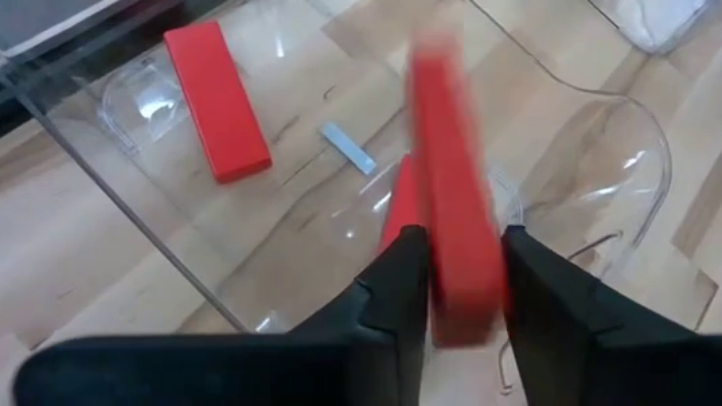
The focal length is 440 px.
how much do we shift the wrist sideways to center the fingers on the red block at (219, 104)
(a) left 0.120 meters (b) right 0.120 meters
(a) left 0.120 meters
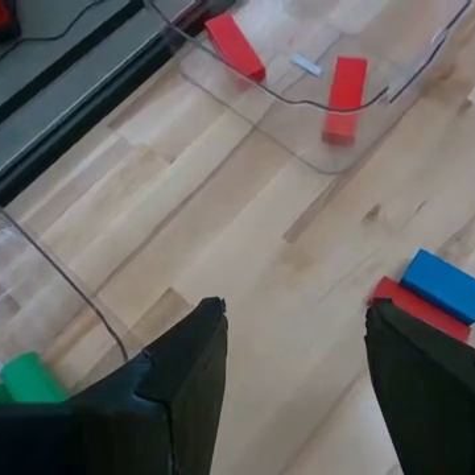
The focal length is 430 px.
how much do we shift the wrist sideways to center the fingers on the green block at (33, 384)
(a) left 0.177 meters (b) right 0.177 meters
(a) left 0.177 meters
